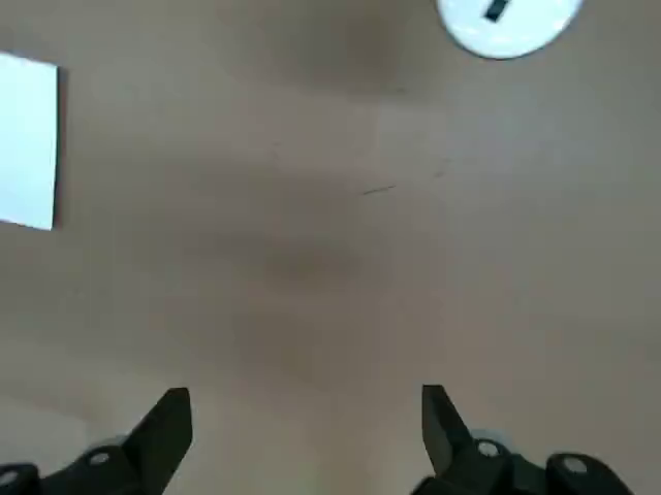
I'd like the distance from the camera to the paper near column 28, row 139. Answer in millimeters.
Around 523 mm

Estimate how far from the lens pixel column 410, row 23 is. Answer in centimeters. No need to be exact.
Around 42 cm

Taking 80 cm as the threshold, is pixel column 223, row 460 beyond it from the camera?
No

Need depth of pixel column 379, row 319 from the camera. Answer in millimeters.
Around 504 mm

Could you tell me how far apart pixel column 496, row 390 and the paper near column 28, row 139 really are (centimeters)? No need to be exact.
Around 69 cm

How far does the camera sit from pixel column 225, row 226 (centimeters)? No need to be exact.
Around 51 cm

